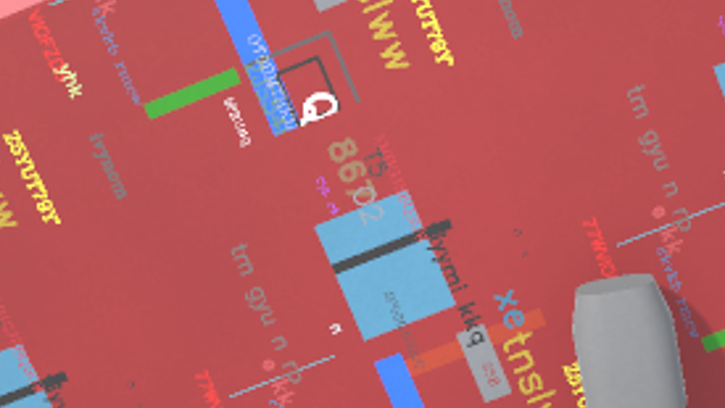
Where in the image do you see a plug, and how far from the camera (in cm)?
(631, 369), 14.4 cm

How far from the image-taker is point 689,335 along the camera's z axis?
0.15 metres

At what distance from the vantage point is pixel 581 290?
5.87 inches

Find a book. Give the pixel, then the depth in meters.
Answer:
(702,59), 0.147 meters

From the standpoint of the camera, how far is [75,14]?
0.16m

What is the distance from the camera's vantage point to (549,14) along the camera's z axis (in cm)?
15.0

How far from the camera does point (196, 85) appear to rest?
0.528 ft

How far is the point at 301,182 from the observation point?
0.526 feet

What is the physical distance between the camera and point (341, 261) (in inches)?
6.35
